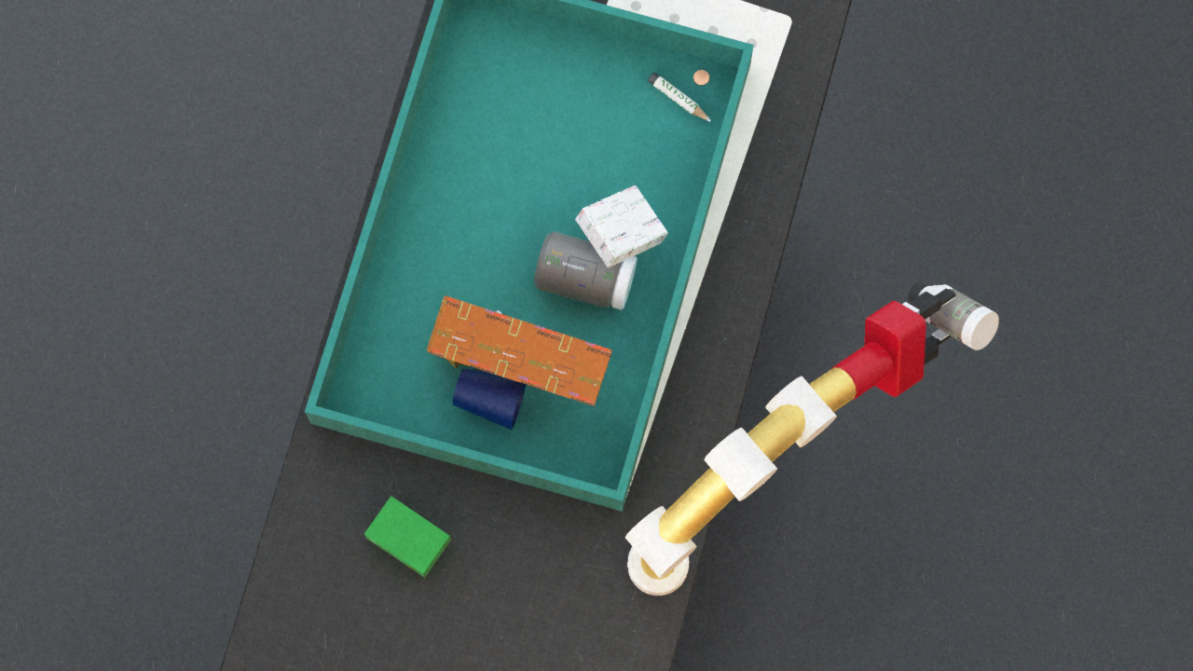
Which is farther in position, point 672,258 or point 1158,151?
point 1158,151

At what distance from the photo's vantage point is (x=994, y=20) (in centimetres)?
416.1

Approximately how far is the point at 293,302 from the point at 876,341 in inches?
45.43

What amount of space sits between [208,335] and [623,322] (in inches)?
35.41

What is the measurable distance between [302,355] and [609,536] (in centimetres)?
86.8

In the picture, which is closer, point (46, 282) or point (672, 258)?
point (672, 258)

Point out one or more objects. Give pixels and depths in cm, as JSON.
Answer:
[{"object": "block", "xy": [407, 537], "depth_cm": 330.4}, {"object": "cup", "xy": [489, 396], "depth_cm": 330.9}]

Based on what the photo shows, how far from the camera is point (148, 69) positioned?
4.15 metres

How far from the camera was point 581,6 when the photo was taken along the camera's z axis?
341.4 cm

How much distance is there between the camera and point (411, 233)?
11.220ft

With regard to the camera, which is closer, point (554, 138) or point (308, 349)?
point (554, 138)

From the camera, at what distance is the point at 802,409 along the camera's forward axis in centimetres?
312.8

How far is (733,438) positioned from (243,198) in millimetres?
1295

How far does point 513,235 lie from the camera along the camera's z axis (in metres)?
3.42

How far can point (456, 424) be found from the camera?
132.43 inches

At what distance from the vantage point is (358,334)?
133.48 inches

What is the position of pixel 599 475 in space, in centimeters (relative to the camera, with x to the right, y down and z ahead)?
(0.4, 17.2, 334.8)

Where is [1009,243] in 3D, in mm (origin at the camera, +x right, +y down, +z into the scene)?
(619, -138, 4080)
